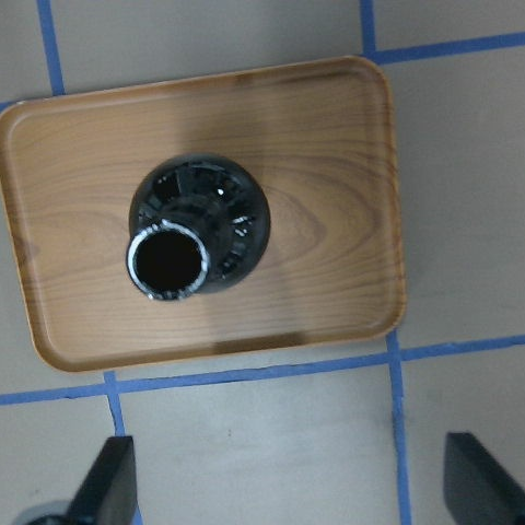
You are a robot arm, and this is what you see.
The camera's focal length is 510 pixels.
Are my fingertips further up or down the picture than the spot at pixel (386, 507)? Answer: up
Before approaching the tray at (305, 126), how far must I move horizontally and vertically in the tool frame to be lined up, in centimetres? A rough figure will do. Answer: 3 cm right and 14 cm up
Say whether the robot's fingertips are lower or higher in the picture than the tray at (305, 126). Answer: lower
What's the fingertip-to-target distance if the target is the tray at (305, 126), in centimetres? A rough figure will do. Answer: 29 cm
